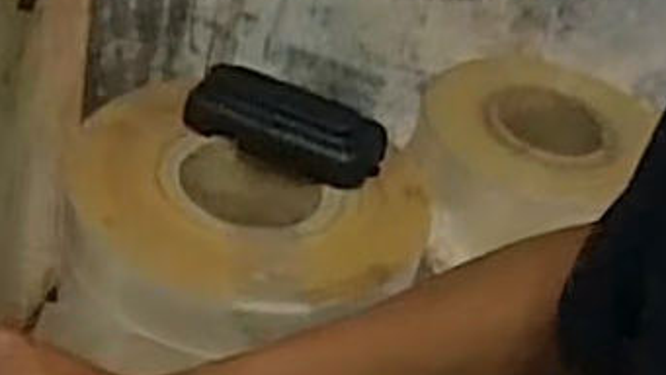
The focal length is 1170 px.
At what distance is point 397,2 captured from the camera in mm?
1088

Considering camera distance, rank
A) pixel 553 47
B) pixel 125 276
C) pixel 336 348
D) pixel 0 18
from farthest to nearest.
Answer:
pixel 553 47 → pixel 0 18 → pixel 125 276 → pixel 336 348

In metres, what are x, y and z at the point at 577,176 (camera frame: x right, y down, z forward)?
(0.167, -0.007, 0.821)

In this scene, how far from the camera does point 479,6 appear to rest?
1078mm

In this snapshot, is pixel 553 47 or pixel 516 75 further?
pixel 553 47

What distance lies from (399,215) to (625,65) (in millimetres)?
552

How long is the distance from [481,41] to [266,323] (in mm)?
617

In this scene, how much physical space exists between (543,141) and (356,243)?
0.306 meters

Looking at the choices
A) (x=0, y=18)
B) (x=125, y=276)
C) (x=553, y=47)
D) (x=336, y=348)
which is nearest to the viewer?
(x=336, y=348)

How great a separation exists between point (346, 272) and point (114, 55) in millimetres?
612

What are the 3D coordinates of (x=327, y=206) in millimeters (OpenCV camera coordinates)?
(-3, 10, 607)

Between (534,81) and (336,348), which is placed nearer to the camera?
(336,348)

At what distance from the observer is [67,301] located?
1.999ft

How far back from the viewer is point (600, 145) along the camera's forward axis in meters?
0.848

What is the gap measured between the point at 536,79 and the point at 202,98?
1.121ft

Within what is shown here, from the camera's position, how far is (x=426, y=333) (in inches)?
18.67

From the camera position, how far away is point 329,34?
1112 mm

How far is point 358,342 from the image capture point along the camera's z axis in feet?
1.593

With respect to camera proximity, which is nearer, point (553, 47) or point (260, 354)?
point (260, 354)

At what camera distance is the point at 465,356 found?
468 millimetres

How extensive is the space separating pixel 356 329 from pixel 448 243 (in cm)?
33.0

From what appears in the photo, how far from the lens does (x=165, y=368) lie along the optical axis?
1.929 ft

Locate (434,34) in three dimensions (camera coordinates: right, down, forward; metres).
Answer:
(0.093, -0.141, 1.102)
